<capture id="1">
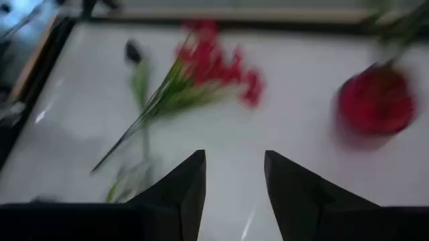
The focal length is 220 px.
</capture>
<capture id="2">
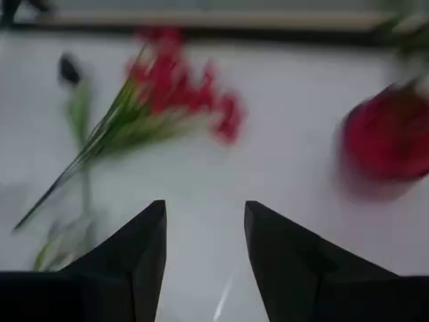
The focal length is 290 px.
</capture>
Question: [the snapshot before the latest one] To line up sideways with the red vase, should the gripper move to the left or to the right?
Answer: right

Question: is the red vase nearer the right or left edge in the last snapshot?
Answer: right

